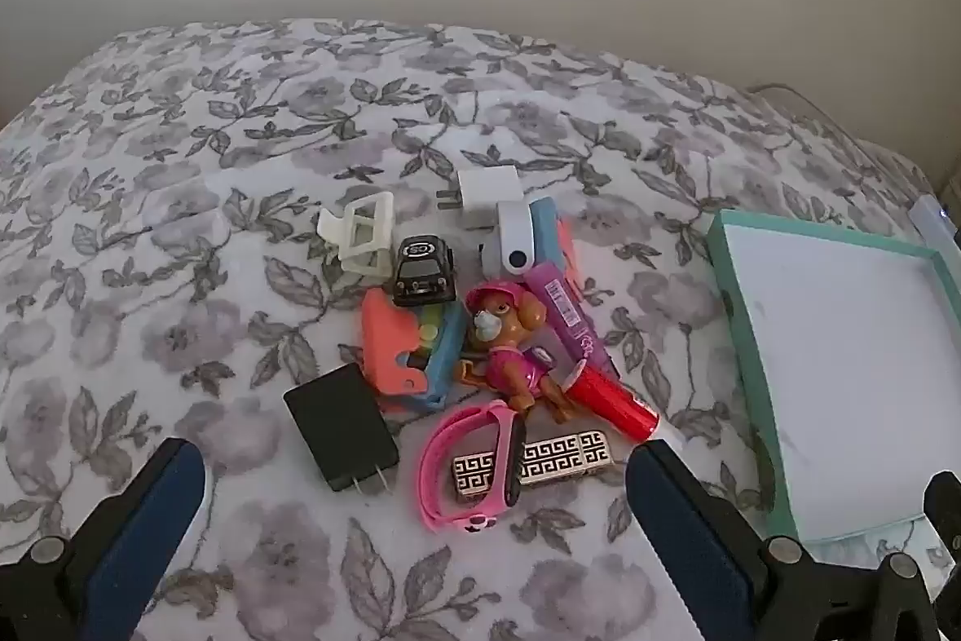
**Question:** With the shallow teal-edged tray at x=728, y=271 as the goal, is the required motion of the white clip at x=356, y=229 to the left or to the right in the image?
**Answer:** right

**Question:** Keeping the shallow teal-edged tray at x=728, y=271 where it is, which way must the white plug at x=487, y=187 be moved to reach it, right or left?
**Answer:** right

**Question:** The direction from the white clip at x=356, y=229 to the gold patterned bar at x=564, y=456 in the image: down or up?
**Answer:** down

